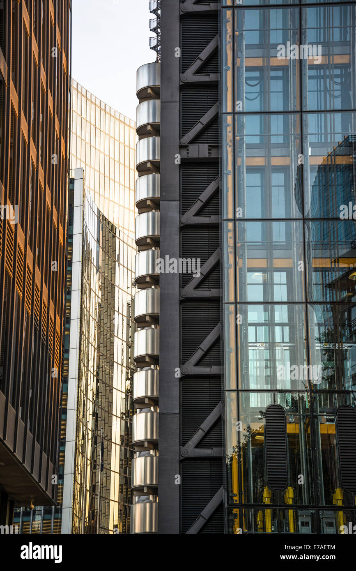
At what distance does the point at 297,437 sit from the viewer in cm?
2680

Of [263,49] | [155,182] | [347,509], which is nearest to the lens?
[347,509]

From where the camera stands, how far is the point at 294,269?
93.0ft

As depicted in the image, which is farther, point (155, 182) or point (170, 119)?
point (155, 182)

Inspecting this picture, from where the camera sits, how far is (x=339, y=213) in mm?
28203

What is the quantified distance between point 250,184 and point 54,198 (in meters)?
19.3

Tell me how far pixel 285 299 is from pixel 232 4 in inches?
444

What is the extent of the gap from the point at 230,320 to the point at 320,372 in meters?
3.46

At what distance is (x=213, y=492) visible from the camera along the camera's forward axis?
1121 inches

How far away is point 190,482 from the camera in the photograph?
28641 mm

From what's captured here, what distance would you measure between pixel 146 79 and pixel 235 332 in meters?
19.8

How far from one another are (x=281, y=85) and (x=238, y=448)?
12.9m

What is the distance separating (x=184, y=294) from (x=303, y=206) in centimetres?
534

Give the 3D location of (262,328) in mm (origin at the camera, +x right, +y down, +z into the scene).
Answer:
(2778, 1403, 27875)

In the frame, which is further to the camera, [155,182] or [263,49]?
[155,182]

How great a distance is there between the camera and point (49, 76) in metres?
44.0

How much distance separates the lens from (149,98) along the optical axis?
43500 millimetres

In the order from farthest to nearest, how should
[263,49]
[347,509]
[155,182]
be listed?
[155,182]
[263,49]
[347,509]

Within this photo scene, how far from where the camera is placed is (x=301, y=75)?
29891mm

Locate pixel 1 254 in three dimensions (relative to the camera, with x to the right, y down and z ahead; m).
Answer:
(-5.69, -0.99, 27.20)

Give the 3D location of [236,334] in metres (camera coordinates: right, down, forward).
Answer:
(1.94, 1.63, 28.05)

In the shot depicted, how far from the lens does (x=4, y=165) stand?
2795 centimetres
